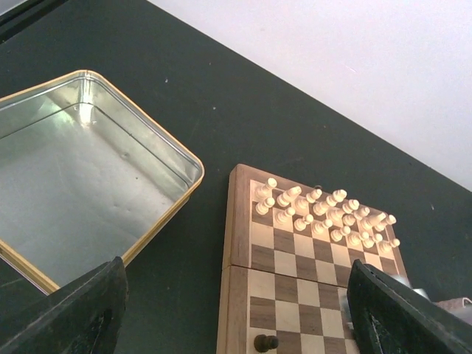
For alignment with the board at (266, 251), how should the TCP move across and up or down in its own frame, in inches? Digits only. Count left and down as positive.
-1.2, 6.0

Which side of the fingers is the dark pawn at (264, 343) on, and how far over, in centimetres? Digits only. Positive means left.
-2.3

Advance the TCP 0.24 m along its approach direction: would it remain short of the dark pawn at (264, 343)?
no

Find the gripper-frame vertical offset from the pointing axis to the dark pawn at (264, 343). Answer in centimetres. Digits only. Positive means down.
18.2

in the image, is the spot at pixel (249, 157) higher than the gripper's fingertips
yes

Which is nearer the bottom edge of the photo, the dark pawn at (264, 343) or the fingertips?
the dark pawn at (264, 343)

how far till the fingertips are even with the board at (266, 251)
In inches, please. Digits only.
7.8

